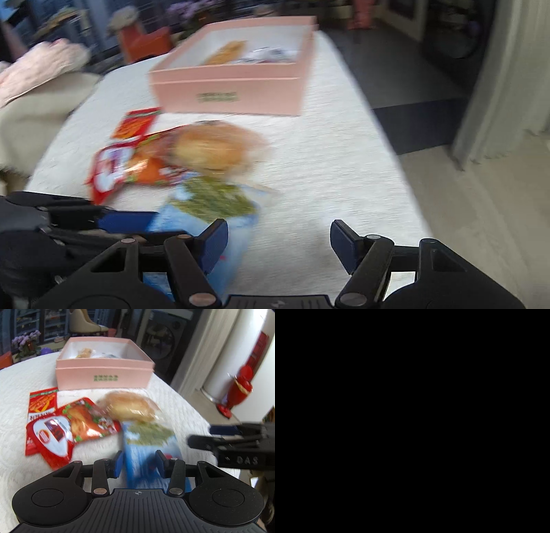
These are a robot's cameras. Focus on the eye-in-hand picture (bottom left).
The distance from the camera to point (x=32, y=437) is 12.5 centimetres.
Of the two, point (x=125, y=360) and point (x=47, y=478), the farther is point (x=125, y=360).
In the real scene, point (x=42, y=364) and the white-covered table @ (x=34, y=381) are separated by 10.1 centimetres, point to point.
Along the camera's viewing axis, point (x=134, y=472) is 13.2 centimetres out.
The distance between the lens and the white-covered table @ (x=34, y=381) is 22.0 centimetres.
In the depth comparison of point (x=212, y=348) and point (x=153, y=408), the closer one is point (x=153, y=408).
